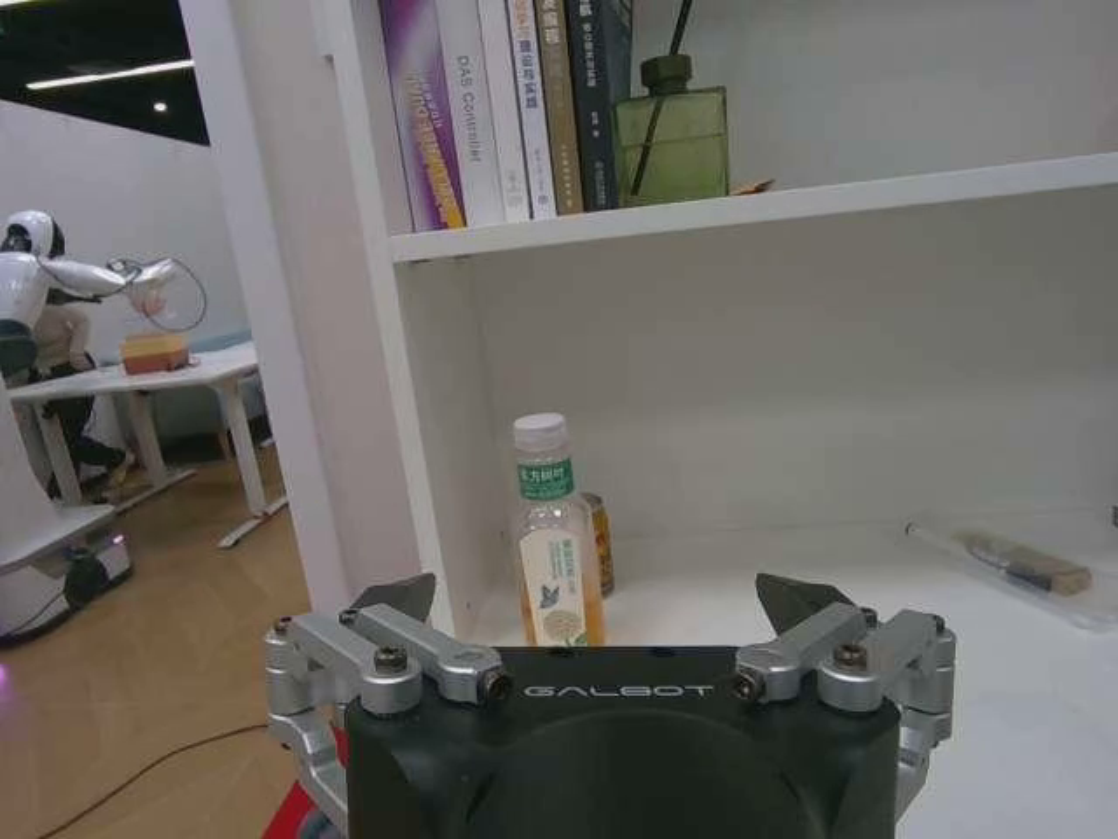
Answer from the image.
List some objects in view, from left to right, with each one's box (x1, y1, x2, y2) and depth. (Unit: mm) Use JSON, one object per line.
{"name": "white table", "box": [0, 505, 115, 575], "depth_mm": 2498}
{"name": "white table", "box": [9, 343, 286, 547], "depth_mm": 2855}
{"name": "orange box", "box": [121, 334, 189, 374], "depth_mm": 2971}
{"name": "purple book", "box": [381, 0, 465, 231], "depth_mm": 500}
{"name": "white book", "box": [437, 0, 505, 227], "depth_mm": 518}
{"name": "white table", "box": [468, 509, 1118, 839], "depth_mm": 405}
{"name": "white book", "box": [479, 0, 531, 222], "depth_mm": 506}
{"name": "white book", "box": [507, 0, 557, 218], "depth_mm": 490}
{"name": "brown book", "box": [535, 0, 583, 215], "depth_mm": 509}
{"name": "black book", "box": [566, 0, 632, 211], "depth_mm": 485}
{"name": "gold can", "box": [582, 493, 615, 596], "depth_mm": 633}
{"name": "green glass bottle", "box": [613, 54, 728, 206], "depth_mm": 553}
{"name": "clear plastic package", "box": [905, 521, 1118, 633], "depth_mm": 562}

